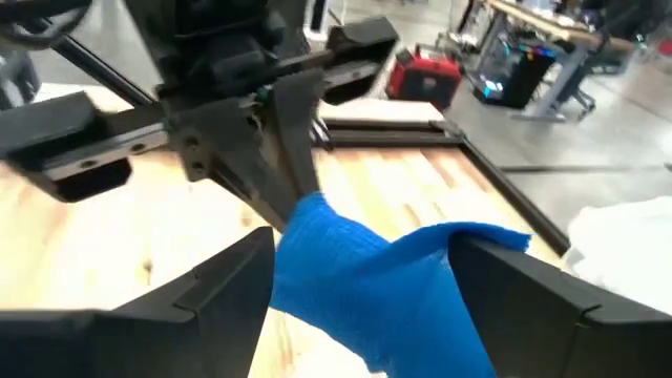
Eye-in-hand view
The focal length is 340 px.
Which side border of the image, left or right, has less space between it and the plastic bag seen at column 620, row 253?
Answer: Right.
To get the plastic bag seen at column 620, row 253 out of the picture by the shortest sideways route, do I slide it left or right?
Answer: Right.
